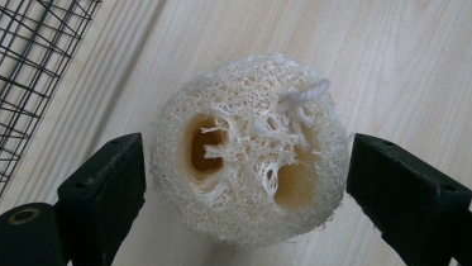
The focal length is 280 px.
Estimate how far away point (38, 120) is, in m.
0.162
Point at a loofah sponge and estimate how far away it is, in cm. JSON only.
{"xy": [246, 151], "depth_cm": 8.4}
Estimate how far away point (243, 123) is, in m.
0.083
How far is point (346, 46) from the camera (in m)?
0.169
